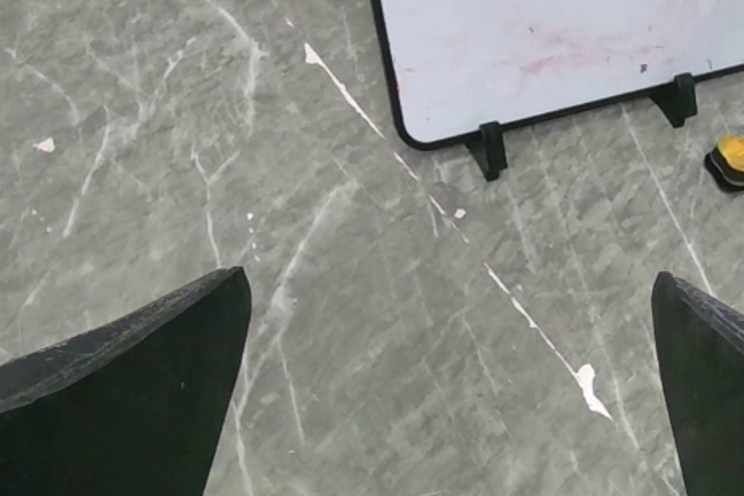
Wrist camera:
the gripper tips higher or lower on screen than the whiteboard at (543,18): Lower.
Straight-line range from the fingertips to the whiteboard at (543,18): 0.34 m.
